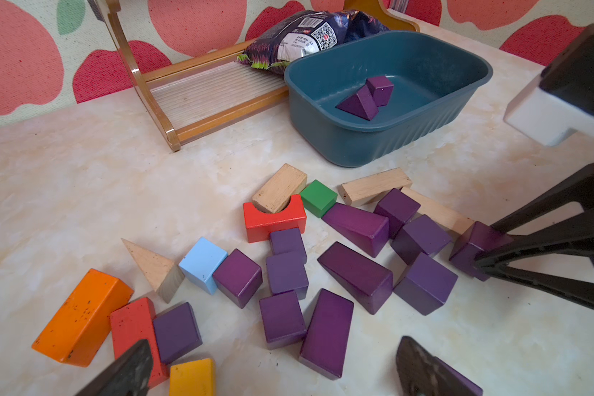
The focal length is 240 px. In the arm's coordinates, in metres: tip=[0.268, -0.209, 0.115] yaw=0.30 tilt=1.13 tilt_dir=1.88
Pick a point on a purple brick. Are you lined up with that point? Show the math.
Purple brick: at (363, 276)
Spot straight below the gripper: (274, 378)
Offset right in the image ≈ 0.075 m
Offset up in the image ≈ 0.064 m
Image right, in the arm's axes = (cos(yaw), sin(yaw)) = (cos(0.30), sin(0.30)) = (0.955, 0.296)
Image up, in the arm's axes = (-sin(yaw), cos(yaw)) = (-0.296, 0.955)
Move = offset right × image right + offset up × image up = 0.075 × (0.955, 0.296) + 0.064 × (-0.296, 0.955) = (0.053, 0.083) m
New position = tip + move = (0.268, -0.209) + (0.053, 0.083) = (0.321, -0.126) m
Distance to move = √(0.053² + 0.083²) = 0.098 m
Lined up (within 0.02 m)? 0.098 ≥ 0.02, so no
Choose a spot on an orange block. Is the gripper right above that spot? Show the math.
Orange block: at (70, 341)
Spot straight below the gripper: (274, 378)
Offset right in the image ≈ -0.143 m
Offset up in the image ≈ 0.018 m
Image right, in the arm's axes = (cos(yaw), sin(yaw)) = (cos(0.30), sin(0.30)) = (0.955, 0.296)
Image up, in the arm's axes = (-sin(yaw), cos(yaw)) = (-0.296, 0.955)
Move = offset right × image right + offset up × image up = -0.143 × (0.955, 0.296) + 0.018 × (-0.296, 0.955) = (-0.142, -0.025) m
New position = tip + move = (0.268, -0.209) + (-0.142, -0.025) = (0.126, -0.234) m
Distance to move = √((-0.142)² + (-0.025)²) = 0.144 m
Lined up (within 0.02 m)? 0.144 ≥ 0.02, so no
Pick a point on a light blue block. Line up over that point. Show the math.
Light blue block: at (207, 256)
Spot straight below the gripper: (274, 378)
Offset right in the image ≈ -0.055 m
Offset up in the image ≈ 0.078 m
Image right, in the arm's axes = (cos(yaw), sin(yaw)) = (cos(0.30), sin(0.30)) = (0.955, 0.296)
Image up, in the arm's axes = (-sin(yaw), cos(yaw)) = (-0.296, 0.955)
Move = offset right × image right + offset up × image up = -0.055 × (0.955, 0.296) + 0.078 × (-0.296, 0.955) = (-0.076, 0.058) m
New position = tip + move = (0.268, -0.209) + (-0.076, 0.058) = (0.192, -0.151) m
Distance to move = √((-0.076)² + 0.058²) = 0.096 m
Lined up to begin with (within 0.02 m)? 0.096 ≥ 0.02, so no
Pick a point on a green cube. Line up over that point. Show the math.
Green cube: at (317, 195)
Spot straight below the gripper: (274, 378)
Offset right in the image ≈ 0.047 m
Offset up in the image ≈ 0.150 m
Image right, in the arm's axes = (cos(yaw), sin(yaw)) = (cos(0.30), sin(0.30)) = (0.955, 0.296)
Image up, in the arm's axes = (-sin(yaw), cos(yaw)) = (-0.296, 0.955)
Move = offset right × image right + offset up × image up = 0.047 × (0.955, 0.296) + 0.150 × (-0.296, 0.955) = (0.000, 0.157) m
New position = tip + move = (0.268, -0.209) + (0.000, 0.157) = (0.268, -0.052) m
Distance to move = √(0.000² + 0.157²) = 0.157 m
Lined up to begin with (within 0.02 m)? 0.157 ≥ 0.02, so no
